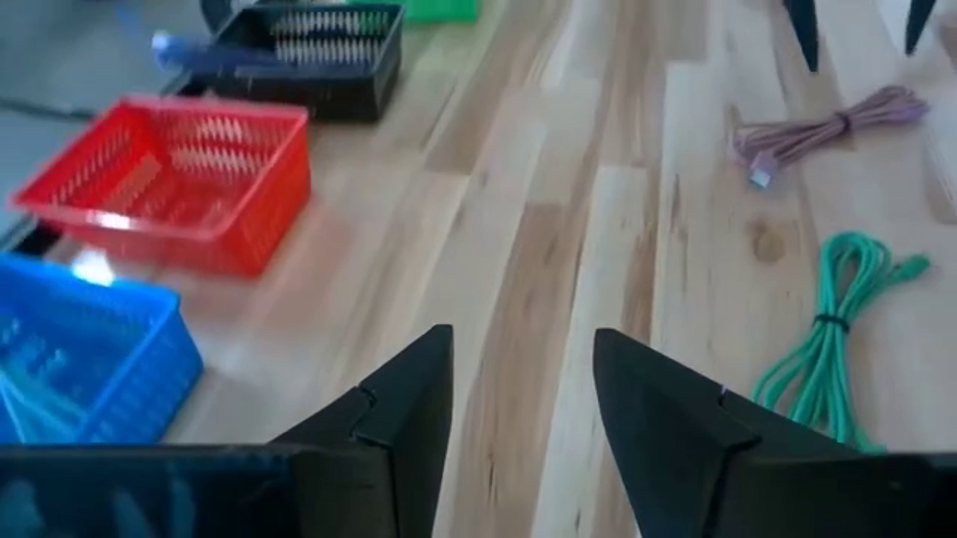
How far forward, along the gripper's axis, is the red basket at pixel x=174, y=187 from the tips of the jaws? 27.2 centimetres.
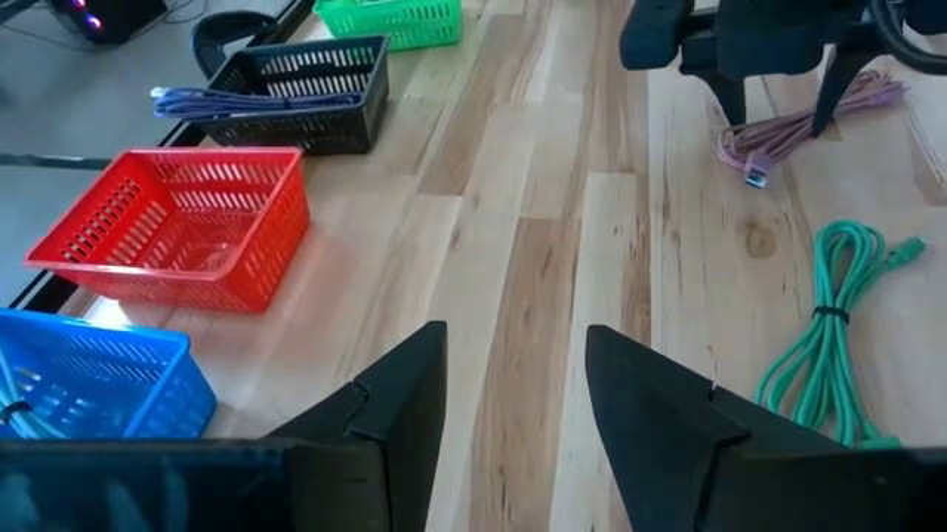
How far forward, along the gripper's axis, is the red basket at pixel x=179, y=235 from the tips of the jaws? 26.4 centimetres.
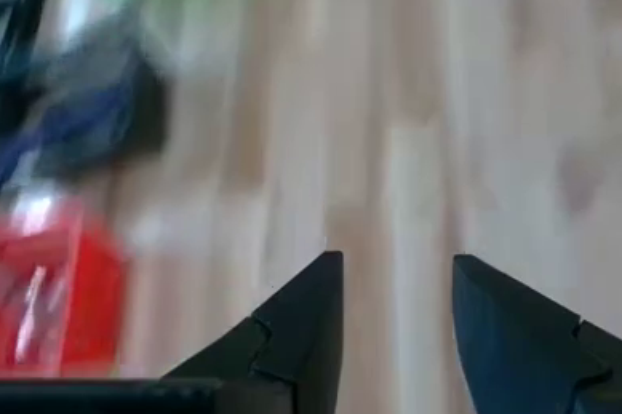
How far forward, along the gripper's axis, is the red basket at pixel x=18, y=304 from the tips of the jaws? 21.8 centimetres.
